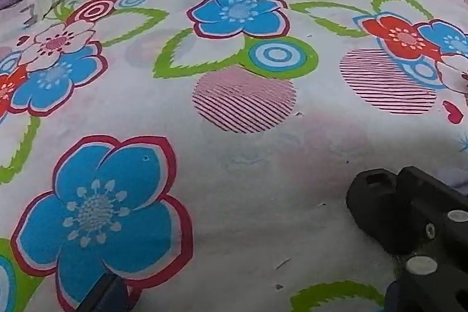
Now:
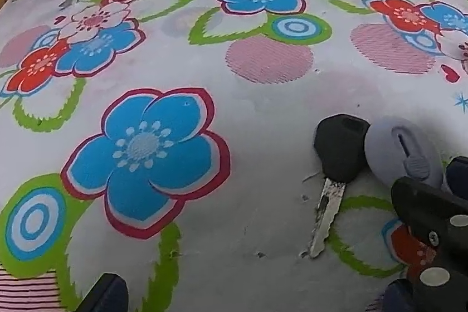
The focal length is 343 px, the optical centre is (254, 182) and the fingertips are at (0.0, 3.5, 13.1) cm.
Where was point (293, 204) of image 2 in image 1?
[264, 294]
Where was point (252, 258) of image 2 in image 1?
out of view
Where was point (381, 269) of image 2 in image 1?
out of view
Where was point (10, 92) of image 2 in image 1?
out of view
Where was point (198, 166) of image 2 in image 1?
[156, 243]
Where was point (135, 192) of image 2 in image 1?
[87, 273]
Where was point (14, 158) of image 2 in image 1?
out of view
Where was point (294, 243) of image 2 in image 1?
out of view
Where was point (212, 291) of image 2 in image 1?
out of view
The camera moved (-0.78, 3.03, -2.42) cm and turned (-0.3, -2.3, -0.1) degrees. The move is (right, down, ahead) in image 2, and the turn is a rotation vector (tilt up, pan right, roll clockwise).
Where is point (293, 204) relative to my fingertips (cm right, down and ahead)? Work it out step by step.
Match in image 1: (264, 294)
Lens distortion: small
Without the rotation = (264, 294) rotated by (0.3, 2.3, 0.1) degrees = (278, 292)
Shift in y = 292 - 204 = 88 px
Pixels from centre = 292 - 182 = 110 px
Depth = (focal length · move down - pixels from centre · move ahead) / shift = (343 · 3.03 - 110 · (-2.42)) / 88 = (1039.29 - (-266.2)) / 88 = 1305.49 / 88 = 14.8 cm
Right of the camera = (x - centre x) · depth / focal length = (293 - 254) · 14.8 / 343 = 1.7 cm
Down from the camera = (y - centre y) · depth / focal length = (204 - 182) · 14.8 / 343 = 0.9 cm
From the fingertips = (right, down, depth) - fingertips = (1.7, 0.9, 14.8) - (0.0, 3.5, 13.1) = (1.7, -2.6, 1.7) cm
Is that point where the fingertips would close? no
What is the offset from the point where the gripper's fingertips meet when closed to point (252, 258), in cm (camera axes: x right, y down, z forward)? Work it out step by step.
Match in image 1: out of view, so can't triangulate
Depth by eye ≈ 12.8 cm
Right of the camera = (x - centre x) · depth / focal length = (252 - 254) · 12.8 / 343 = -0.1 cm
Down from the camera = (y - centre y) · depth / focal length = (258 - 182) · 12.8 / 343 = 2.8 cm
From the fingertips = (right, down, depth) - fingertips = (-0.1, 2.8, 12.8) - (0.0, 3.5, 13.1) = (-0.1, -0.7, -0.3) cm
Is that point where the fingertips would close? yes
